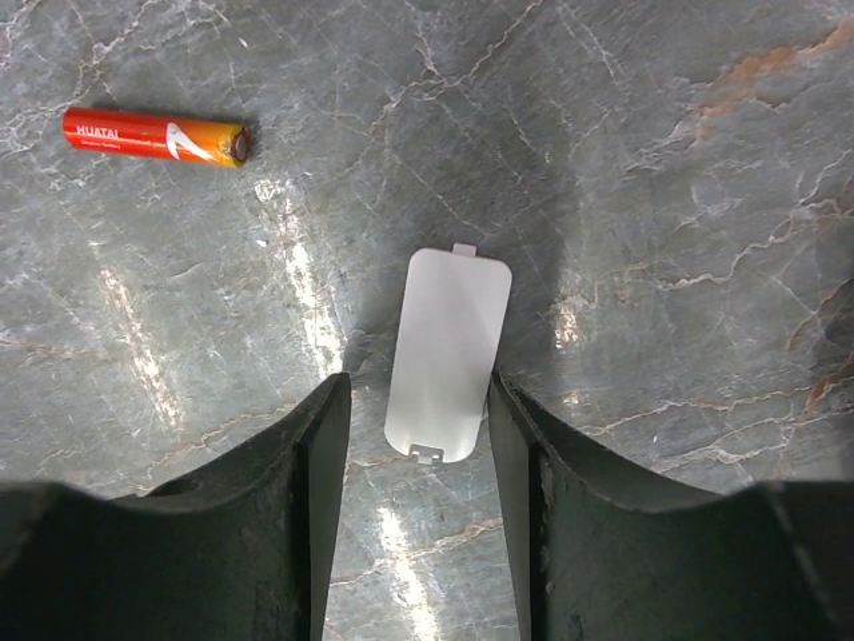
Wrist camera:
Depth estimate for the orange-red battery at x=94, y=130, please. Around 0.124 m.
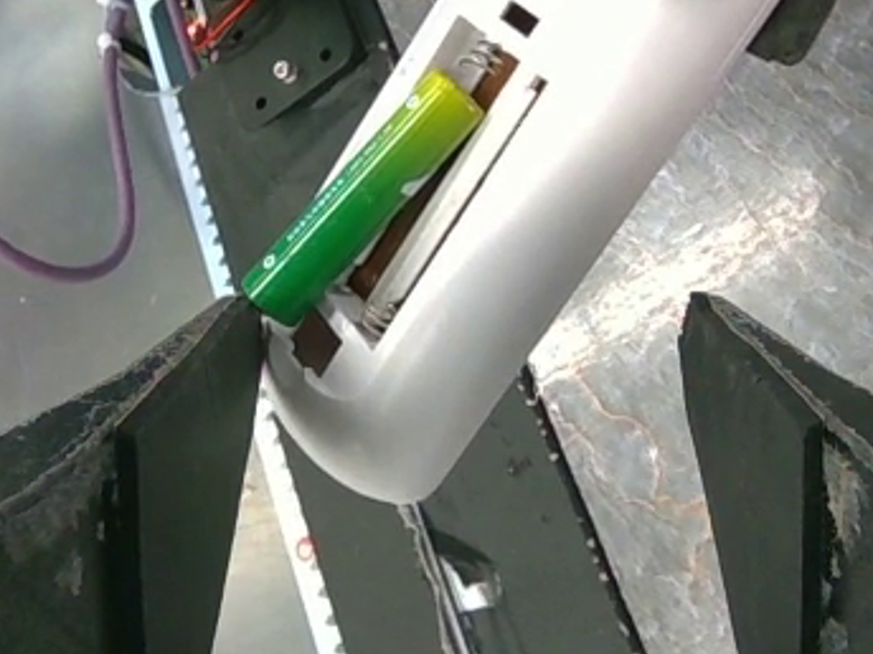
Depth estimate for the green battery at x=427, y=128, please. Around 0.139 m.
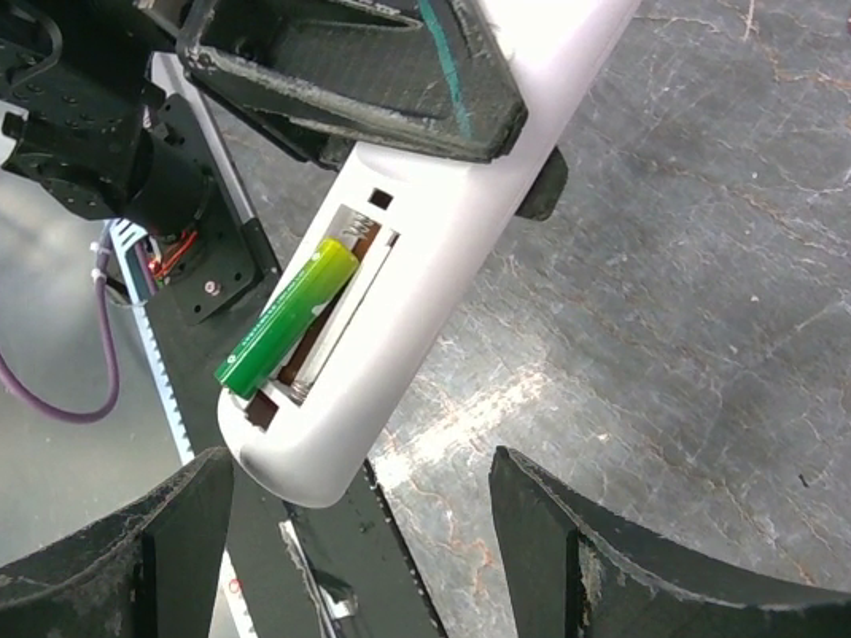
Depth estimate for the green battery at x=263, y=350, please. Around 0.145 m.
